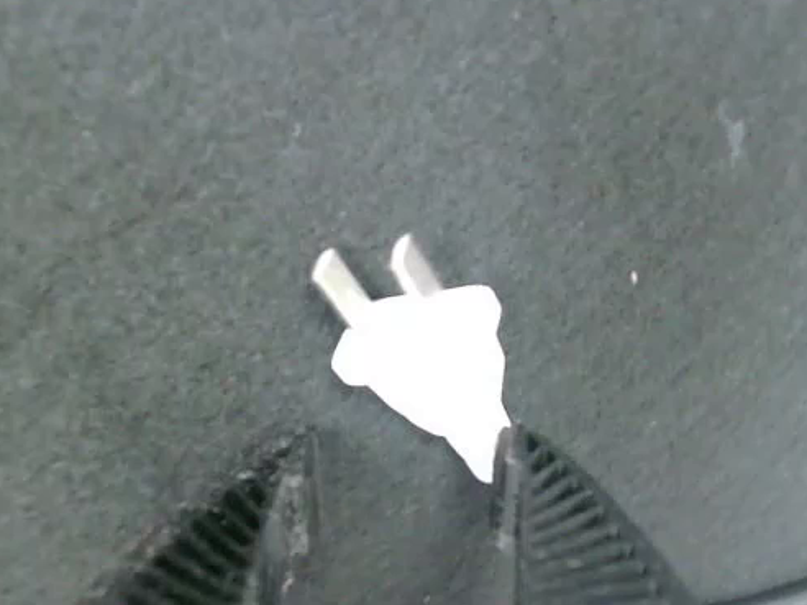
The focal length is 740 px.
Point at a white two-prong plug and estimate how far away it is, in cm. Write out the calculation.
Position in the image: (419, 343)
Edges: (382, 400), (464, 286)
Span in pixels = √((464 − 382)² + (400 − 286)²) = 140 px
Physical span ≈ 2.4 cm
Distance from the camera = focal length × physical span ÷ span in pixels = 740 × 2.4 ÷ 140 = 12.7 cm
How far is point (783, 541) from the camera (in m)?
0.177
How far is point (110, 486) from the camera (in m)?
0.120
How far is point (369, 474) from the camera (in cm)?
13.5
